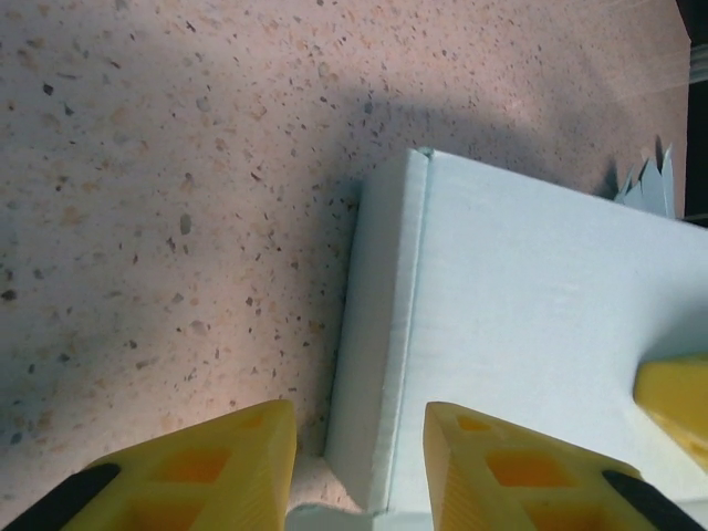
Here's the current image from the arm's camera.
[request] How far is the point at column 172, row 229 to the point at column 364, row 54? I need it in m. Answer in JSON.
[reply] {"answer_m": 0.100}
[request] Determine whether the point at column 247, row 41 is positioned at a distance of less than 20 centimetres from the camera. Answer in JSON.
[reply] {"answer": true}
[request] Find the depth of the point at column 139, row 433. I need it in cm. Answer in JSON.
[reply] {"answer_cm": 10.8}
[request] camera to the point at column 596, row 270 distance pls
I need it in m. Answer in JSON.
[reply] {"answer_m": 0.162}
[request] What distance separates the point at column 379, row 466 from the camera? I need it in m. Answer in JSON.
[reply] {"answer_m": 0.125}
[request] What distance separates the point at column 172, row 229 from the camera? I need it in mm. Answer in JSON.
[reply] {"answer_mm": 113}
